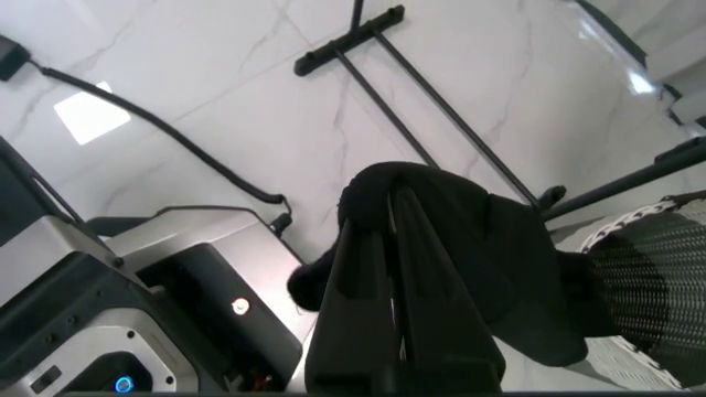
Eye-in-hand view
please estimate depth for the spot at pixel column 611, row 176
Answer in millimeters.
1075 mm
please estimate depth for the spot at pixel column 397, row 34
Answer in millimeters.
1112 mm
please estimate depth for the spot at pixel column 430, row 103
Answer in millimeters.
1058 mm
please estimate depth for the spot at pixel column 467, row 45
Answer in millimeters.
1138 mm
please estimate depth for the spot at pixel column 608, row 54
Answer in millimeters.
1211 mm
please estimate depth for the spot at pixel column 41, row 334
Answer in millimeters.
353 mm
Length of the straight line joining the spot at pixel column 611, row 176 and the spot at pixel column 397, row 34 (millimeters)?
787 mm
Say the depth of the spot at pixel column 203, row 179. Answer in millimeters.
896 mm
